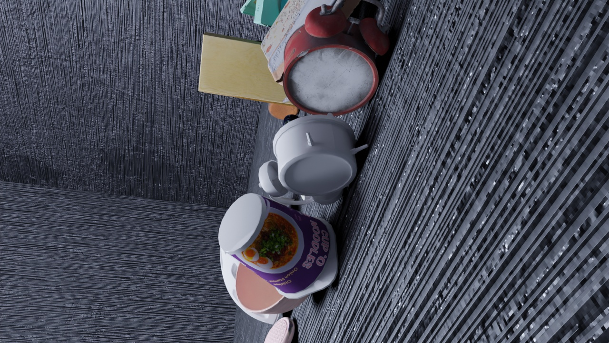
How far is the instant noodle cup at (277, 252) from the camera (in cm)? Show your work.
Endpoints: (220, 224), (337, 271)
Physical size ≈ 16.8 cm
Size in the image = √((337 − 220)² + (271 − 224)²) = 126 px
Focal length ≈ 440 px
Distance = focal length × physical size / size in the image = 440 × 16.8 / 126 = 58.7 cm
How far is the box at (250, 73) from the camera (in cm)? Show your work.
Endpoints: (198, 89), (292, 103)
Physical size ≈ 22.2 cm
Size in the image = √((292 − 198)² + (103 − 89)²) = 95 px
Distance = focal length × physical size / size in the image = 440 × 22.2 / 95 = 102.8 cm
